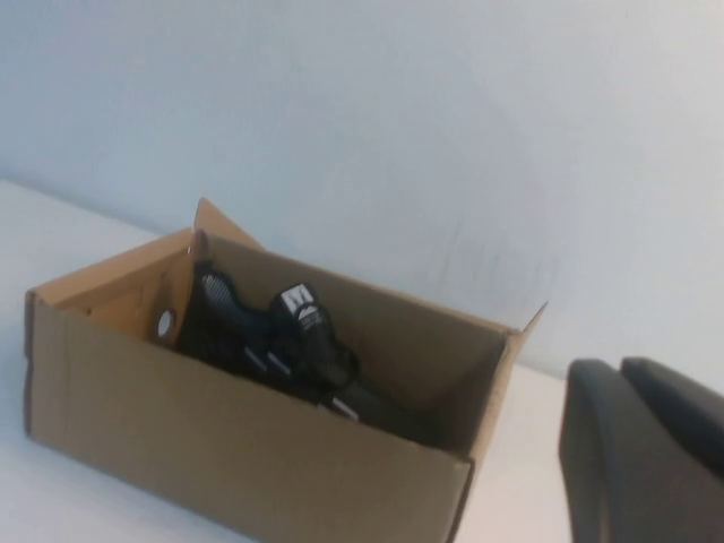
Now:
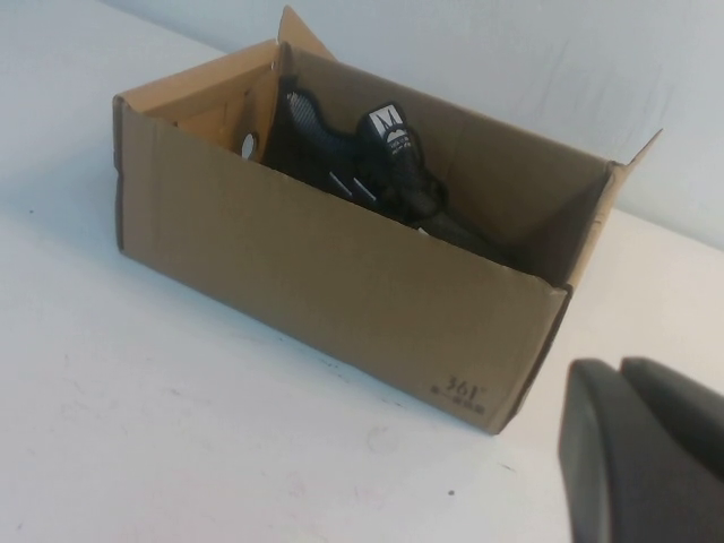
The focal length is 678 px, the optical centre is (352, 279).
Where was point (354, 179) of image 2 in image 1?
[269, 353]
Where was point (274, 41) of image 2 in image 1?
[190, 229]
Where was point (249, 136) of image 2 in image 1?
[166, 312]
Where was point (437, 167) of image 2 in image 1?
[348, 338]
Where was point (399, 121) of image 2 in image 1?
[310, 299]
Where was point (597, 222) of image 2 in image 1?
[495, 390]
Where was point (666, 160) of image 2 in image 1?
[559, 321]
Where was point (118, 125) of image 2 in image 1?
[30, 317]
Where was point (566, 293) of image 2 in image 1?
[469, 466]
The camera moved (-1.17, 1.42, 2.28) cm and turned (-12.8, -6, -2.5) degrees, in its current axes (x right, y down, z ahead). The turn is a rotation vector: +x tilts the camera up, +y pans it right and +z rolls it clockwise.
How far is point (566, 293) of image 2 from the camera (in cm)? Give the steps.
In image 1: (469, 466)
Lens distortion: small
Corrected for the turn = (469, 466) rotated by (12.8, 6, 2.5) degrees = (533, 319)
Parallax in x = 533 − 566 = -33 px
Pixels from centre = 533 − 352 = 181 px
Depth = (focal length × move right − pixels from centre × move ahead) ÷ parallax = (678 × (-1.17) − 181 × 2.28) ÷ (-33) = (-793.26 − 412.68) ÷ (-33) = -1205.94 ÷ (-33) = 36.5 cm
